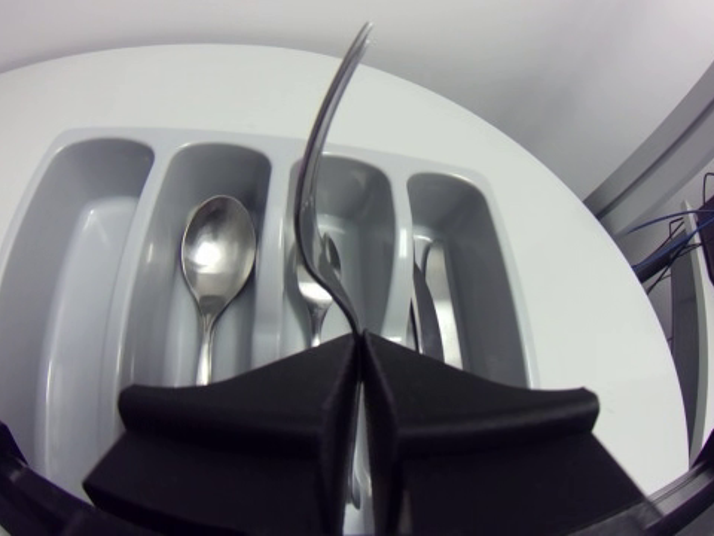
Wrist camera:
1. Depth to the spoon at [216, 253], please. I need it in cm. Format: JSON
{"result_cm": 17.3}
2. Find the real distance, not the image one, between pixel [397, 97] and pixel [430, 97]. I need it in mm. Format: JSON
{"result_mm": 48}
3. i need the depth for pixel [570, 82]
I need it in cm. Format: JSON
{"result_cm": 40.9}
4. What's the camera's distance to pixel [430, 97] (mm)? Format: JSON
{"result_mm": 350}
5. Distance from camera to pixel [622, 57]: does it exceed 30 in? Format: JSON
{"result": false}
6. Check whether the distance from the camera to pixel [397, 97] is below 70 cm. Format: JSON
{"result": true}
